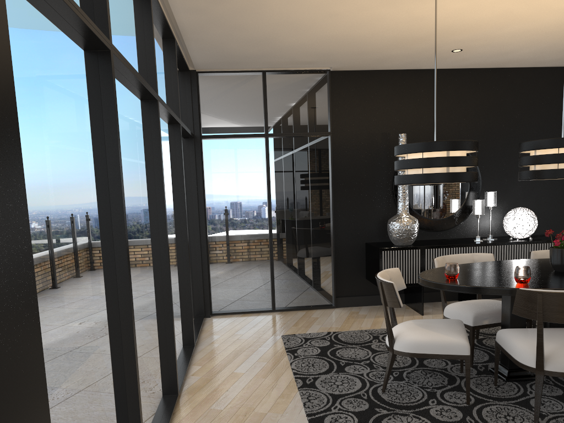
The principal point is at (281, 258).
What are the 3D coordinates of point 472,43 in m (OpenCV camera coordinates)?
(1.82, -2.05, 4.65)

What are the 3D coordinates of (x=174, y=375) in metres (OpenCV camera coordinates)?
(-0.74, 0.82, 3.37)

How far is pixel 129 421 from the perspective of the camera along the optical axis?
2249 mm

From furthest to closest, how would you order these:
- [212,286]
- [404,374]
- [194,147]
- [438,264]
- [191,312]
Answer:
[212,286] > [194,147] > [191,312] > [438,264] > [404,374]

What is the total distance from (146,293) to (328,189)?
3.33m

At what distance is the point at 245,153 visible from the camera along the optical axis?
217 inches

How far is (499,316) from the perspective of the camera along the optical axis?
373 centimetres

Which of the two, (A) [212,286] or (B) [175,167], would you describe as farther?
(A) [212,286]

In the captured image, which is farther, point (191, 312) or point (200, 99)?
point (200, 99)

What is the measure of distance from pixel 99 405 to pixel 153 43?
7.47 ft

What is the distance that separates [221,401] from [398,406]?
46.2 inches

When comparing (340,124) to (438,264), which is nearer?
(438,264)

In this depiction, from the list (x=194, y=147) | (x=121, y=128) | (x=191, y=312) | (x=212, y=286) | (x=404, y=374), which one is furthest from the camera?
(x=212, y=286)

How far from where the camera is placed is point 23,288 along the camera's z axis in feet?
3.32

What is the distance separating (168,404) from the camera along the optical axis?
324 cm

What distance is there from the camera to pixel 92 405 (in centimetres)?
176

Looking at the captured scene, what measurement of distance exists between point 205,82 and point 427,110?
8.36 feet

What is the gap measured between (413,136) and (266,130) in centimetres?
172

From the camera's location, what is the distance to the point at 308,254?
572 centimetres

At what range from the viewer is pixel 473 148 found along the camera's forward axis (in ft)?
10.1

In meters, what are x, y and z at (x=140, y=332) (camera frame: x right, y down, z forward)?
(-0.75, 0.39, 2.56)

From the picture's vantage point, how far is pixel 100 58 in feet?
6.67

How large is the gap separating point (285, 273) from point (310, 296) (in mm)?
406
